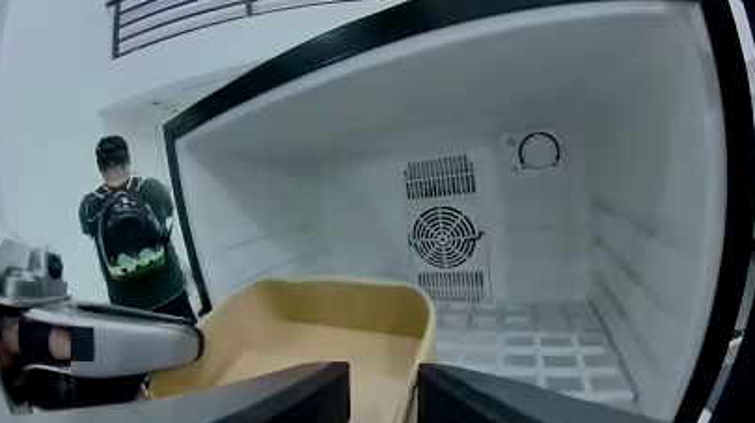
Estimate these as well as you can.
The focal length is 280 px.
- quick check: the white mini fridge or the fan grille located at (444,237) closer to cam?
= white mini fridge
- Width across the fan grille located at (444,237), please. (in cm) Number only.
= 8.3
- Say the depth of the tan container. (in cm) Number only.
= 20.8
